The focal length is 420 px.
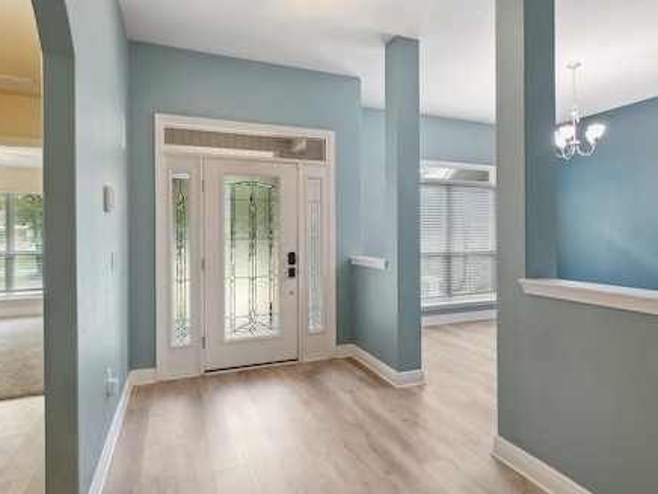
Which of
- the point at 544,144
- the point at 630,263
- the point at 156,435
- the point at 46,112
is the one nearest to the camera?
the point at 46,112

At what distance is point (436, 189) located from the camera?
5842mm

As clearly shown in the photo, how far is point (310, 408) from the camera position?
313cm

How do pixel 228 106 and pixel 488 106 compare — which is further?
pixel 488 106

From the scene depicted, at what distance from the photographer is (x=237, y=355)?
13.3 feet

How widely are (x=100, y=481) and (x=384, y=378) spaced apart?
2186mm

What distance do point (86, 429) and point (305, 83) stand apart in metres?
3.42

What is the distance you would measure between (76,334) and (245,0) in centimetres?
249

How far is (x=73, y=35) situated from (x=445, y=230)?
509 cm

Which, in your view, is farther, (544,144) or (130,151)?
(130,151)

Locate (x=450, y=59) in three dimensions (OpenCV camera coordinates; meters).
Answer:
(1.20, -1.84, 3.91)

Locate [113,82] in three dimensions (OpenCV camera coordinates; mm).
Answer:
(-1422, -1103, 2815)

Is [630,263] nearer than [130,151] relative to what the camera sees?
No

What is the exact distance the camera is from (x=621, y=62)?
153 inches

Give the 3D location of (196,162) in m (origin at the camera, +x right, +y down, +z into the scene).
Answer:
(-1.20, -0.79, 3.86)

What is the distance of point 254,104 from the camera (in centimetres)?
401

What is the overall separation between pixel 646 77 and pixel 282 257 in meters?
4.39

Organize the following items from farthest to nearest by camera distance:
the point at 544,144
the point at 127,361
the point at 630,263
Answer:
1. the point at 630,263
2. the point at 127,361
3. the point at 544,144

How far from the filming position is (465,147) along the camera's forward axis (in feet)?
19.5

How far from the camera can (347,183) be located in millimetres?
4351

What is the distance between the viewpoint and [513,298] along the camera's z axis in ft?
7.46

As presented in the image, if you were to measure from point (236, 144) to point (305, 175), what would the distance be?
0.73m

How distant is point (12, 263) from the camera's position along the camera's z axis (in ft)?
24.2
